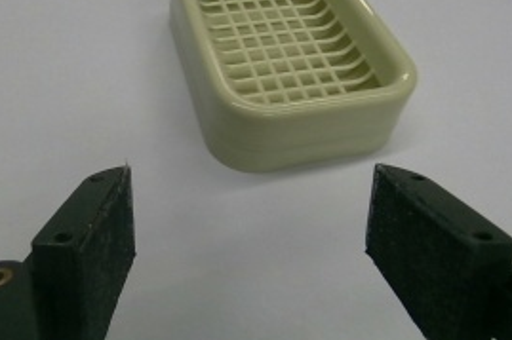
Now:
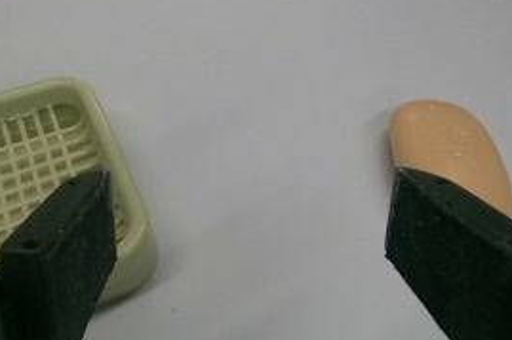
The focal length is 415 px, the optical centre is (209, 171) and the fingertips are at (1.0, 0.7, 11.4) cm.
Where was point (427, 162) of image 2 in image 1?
out of view
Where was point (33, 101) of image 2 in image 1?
out of view
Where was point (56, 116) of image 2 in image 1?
out of view
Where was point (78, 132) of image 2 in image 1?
out of view
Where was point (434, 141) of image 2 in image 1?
out of view
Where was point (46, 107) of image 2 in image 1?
out of view
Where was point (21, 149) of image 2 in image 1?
[253, 6]
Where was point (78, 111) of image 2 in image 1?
out of view
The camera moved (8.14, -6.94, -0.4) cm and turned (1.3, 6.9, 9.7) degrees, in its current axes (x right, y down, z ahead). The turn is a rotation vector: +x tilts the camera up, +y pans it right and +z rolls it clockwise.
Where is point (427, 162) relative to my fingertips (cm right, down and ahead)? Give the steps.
Match in image 1: out of view, so can't triangulate
Depth ≈ 21.4 cm
Right of the camera = (x − centre x) × depth ÷ focal length = (427 − 209) × 21.4 ÷ 415 = 11.2 cm
Down from the camera = (y − centre y) × depth ÷ focal length = (162 − 171) × 21.4 ÷ 415 = -0.5 cm
Offset = (right, down, depth) − fingertips = (11.2, -0.5, 21.4) − (1.0, 0.7, 11.4) = (10.2, -1.2, 10.0) cm
If I closed now, would that point be between the fingertips? no
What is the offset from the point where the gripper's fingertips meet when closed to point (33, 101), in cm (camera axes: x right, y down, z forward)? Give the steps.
Match in image 1: out of view, so can't triangulate
Depth ≈ 22.7 cm
Right of the camera = (x − centre x) × depth ÷ focal length = (33 − 209) × 22.7 ÷ 415 = -9.6 cm
Down from the camera = (y − centre y) × depth ÷ focal length = (101 − 171) × 22.7 ÷ 415 = -3.8 cm
Offset = (right, down, depth) − fingertips = (-9.6, -3.8, 22.7) − (1.0, 0.7, 11.4) = (-10.6, -4.5, 11.3) cm
If I closed now, would that point be between the fingertips? no
